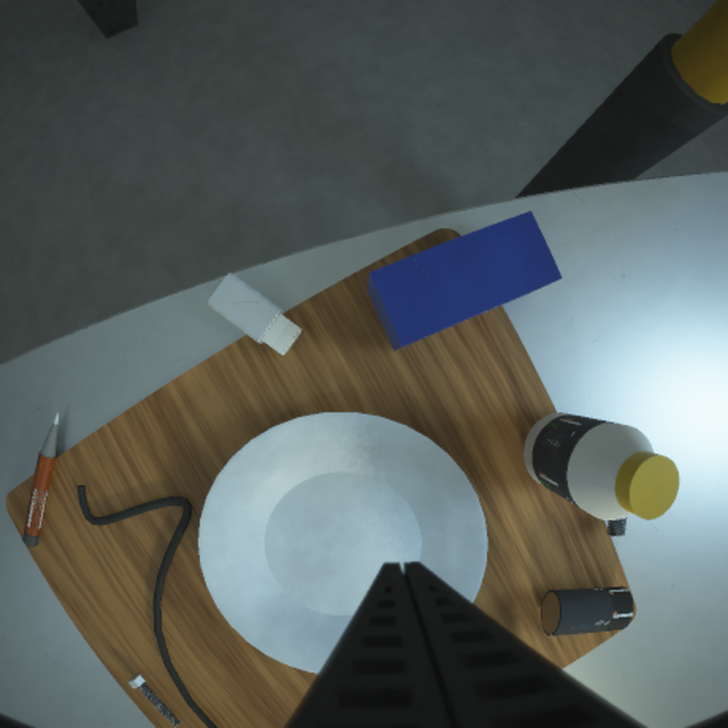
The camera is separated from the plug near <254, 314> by 266 millimeters.
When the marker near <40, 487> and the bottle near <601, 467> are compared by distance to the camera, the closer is the bottle.
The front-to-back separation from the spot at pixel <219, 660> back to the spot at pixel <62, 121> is 739 millimeters.
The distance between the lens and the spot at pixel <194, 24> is 1028 millimeters.
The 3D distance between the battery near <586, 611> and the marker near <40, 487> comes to 388 millimeters.
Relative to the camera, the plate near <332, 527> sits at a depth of 276 millimeters.
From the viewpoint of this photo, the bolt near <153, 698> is 266 millimeters away.
